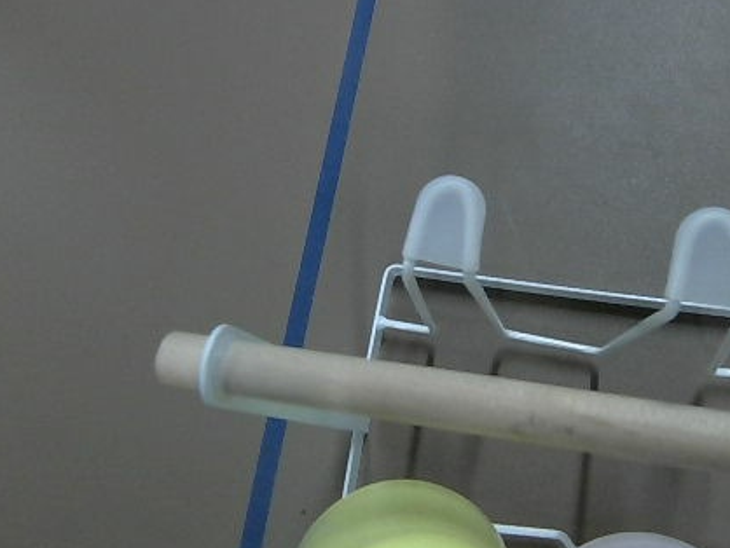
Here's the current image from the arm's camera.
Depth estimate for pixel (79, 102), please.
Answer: Approx. 442 mm
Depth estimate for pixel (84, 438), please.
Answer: Approx. 394 mm
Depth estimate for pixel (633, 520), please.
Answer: Approx. 327 mm
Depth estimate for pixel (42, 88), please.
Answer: Approx. 450 mm
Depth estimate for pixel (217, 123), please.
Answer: Approx. 420 mm
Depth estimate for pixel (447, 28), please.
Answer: Approx. 402 mm
